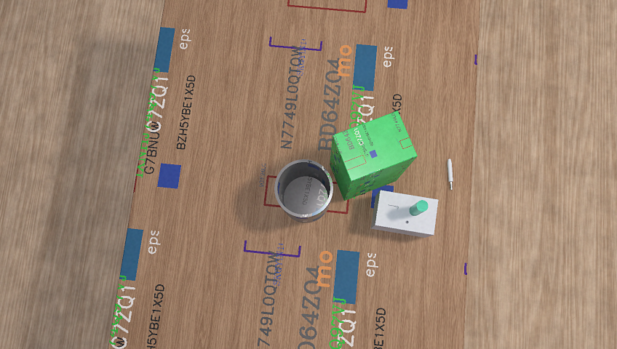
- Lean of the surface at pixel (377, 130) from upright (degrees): 90 deg
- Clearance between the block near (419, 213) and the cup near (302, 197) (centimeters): 7 centimeters
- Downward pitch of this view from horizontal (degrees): 80 deg
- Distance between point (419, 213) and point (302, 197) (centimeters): 20 centimeters
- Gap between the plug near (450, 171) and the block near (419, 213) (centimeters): 4 centimeters
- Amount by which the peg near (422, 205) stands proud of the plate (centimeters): 6 centimeters
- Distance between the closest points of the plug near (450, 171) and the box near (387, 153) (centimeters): 9 centimeters
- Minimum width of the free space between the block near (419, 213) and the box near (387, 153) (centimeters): 1 centimeter
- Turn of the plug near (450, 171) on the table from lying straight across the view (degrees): 89 deg
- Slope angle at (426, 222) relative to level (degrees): 0 deg
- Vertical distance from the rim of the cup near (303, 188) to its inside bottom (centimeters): 11 centimeters
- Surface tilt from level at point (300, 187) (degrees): 0 deg
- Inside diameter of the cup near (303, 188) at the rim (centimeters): 8 centimeters
